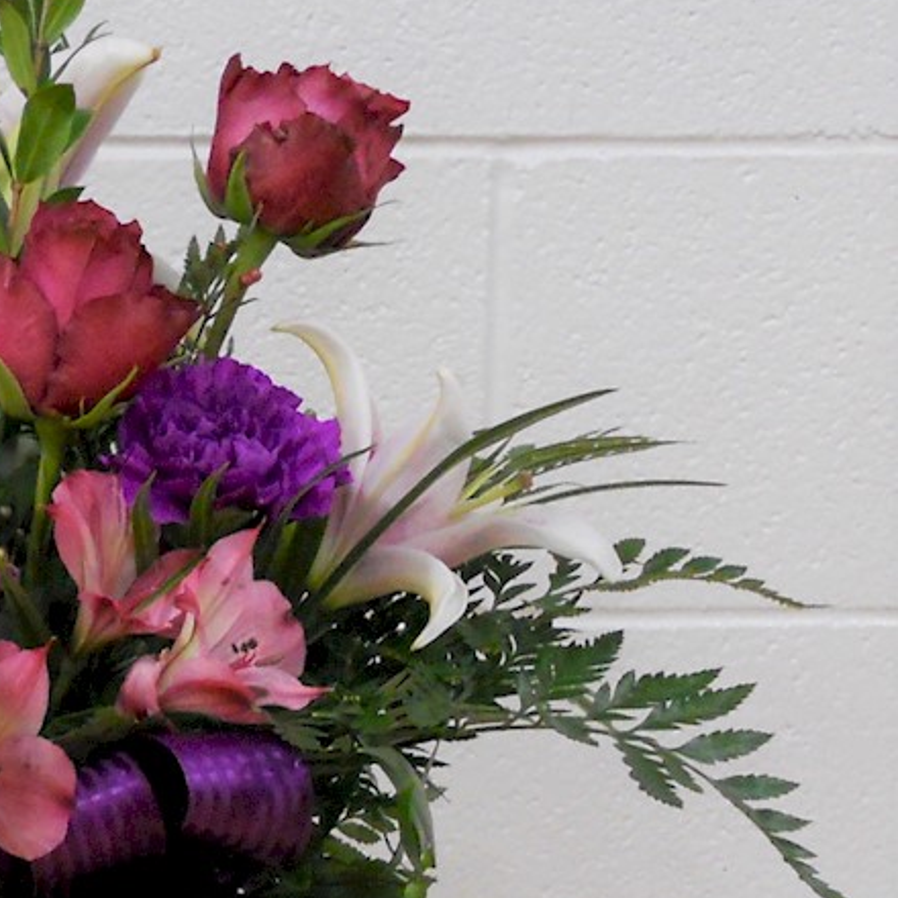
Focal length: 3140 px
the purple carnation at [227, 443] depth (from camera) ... 106.3 cm
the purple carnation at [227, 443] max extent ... 7.9 cm
